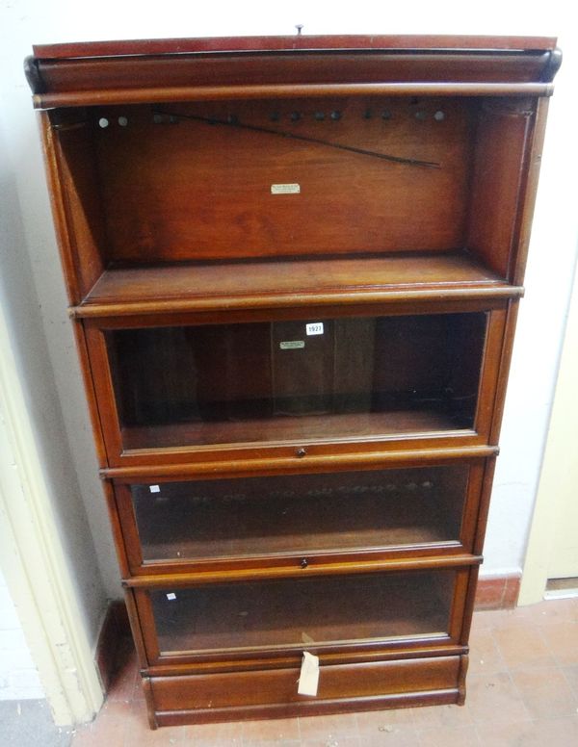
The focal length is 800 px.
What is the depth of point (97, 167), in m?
1.54
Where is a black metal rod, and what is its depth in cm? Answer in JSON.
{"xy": [302, 139], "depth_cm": 154.3}
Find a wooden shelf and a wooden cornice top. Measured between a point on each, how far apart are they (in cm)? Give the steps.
Wooden shelf: at (292, 282), depth ≈ 147.5 cm
Wooden cornice top: at (287, 69), depth ≈ 131.2 cm
Offset across the image ≈ 33.1 cm
Depth offset = 147.5 - 131.2 = 16.3 cm
Distance = √(offset across the image² + depth offset²) = √(33.1² + 16.3²) = 36.9 cm
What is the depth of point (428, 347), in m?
1.66
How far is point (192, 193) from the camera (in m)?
1.56
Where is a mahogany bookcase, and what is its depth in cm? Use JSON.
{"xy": [296, 344], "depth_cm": 160.8}
